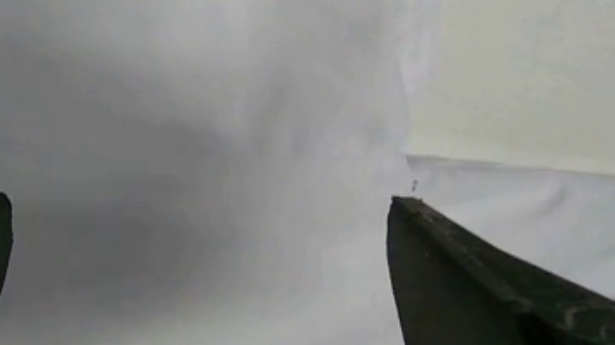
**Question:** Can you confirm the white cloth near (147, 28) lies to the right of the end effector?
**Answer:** No.

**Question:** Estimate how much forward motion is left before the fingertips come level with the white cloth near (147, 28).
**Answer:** 8.0 cm.

